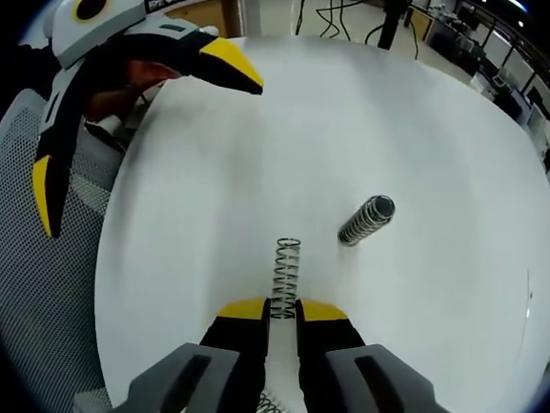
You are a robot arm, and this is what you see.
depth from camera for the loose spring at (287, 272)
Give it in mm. about 127 mm
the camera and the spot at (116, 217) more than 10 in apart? no
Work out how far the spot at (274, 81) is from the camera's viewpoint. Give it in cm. about 20.7 cm
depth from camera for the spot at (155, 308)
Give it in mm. about 119 mm
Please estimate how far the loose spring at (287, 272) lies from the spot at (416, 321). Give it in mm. about 111 mm
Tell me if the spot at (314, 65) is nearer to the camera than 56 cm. yes
